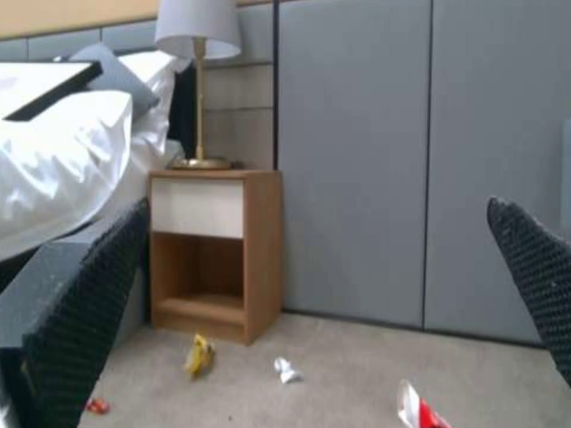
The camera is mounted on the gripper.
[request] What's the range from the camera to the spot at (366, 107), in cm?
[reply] About 140.4 cm from the camera.
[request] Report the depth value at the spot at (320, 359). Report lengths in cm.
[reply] The spot at (320, 359) sits about 122.7 cm away.
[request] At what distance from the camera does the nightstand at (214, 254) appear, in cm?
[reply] About 163.8 cm.
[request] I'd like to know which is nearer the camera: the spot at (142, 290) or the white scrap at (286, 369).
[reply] The white scrap at (286, 369) sits closer.
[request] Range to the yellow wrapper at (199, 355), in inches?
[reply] Depth: 45.5 in.
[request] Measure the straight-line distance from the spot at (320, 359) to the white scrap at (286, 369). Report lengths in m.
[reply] Around 0.140 m, point to point.
